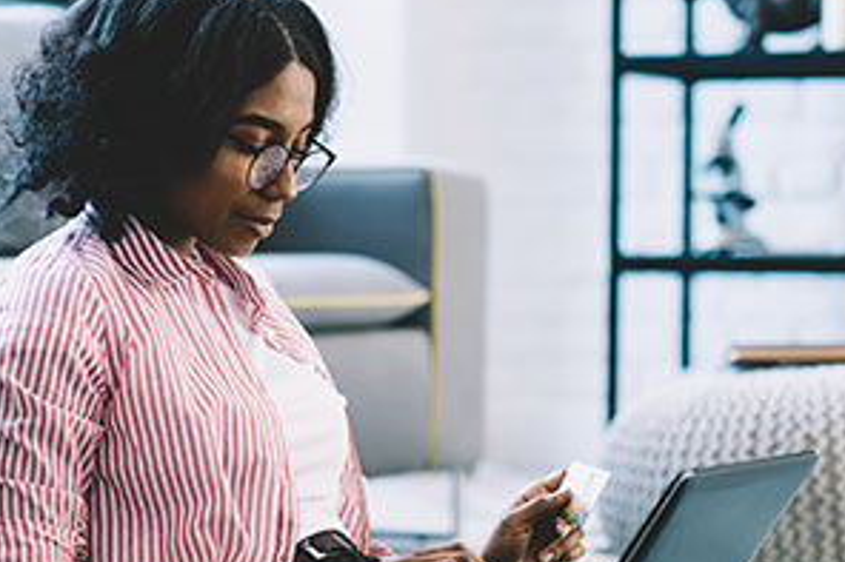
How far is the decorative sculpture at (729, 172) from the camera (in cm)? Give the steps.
Edge pixels: (734, 105), (758, 255)
True size ≈ 28.8 cm
Size in pixels = √((758 − 734)² + (255 − 105)²) = 152 px
Focal length ≈ 2290 px
Distance = focal length × true size / size in pixels = 2290 × 28.8 / 152 = 433.9 cm
